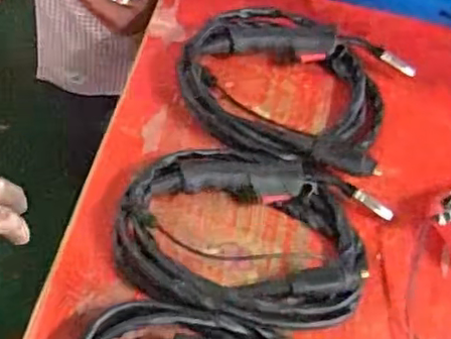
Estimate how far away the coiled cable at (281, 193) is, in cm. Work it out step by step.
Edge pixels: (119, 203), (367, 268)
Actual size ≈ 30.8 cm
Size in the image = sqrt((367 - 119)^2 + (268 - 203)^2) = 256 px
Focal length ≈ 630 px
Distance = focal length * actual size / size in the image = 630 * 30.8 / 256 = 75.8 cm
